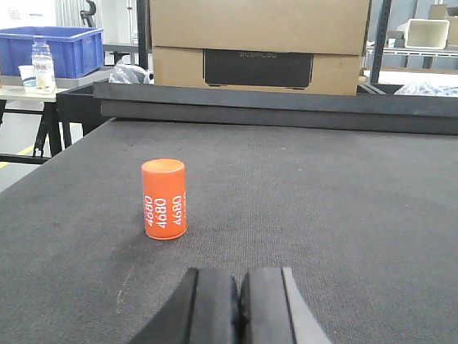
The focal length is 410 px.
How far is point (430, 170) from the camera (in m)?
0.692
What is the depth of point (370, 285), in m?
0.386
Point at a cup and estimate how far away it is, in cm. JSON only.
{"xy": [28, 75], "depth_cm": 141.0}
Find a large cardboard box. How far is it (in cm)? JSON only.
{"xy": [258, 45], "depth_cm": 88.4}
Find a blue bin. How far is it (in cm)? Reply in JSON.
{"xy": [49, 48], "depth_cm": 136.5}
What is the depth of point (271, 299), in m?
0.093
